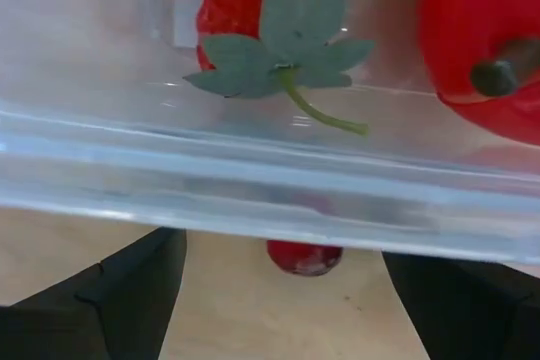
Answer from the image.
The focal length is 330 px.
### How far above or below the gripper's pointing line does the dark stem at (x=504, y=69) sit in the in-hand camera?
I'd say 0.054 metres up.

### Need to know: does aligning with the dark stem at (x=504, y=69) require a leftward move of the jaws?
no

